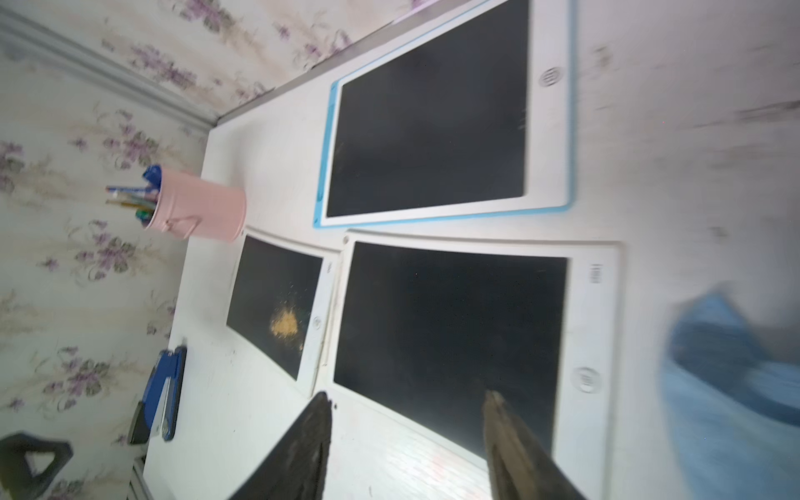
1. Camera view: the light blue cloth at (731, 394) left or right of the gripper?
right
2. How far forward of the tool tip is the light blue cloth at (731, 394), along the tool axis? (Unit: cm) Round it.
around 3 cm
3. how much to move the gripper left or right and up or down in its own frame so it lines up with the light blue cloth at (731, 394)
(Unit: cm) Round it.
right 16 cm, then down 3 cm
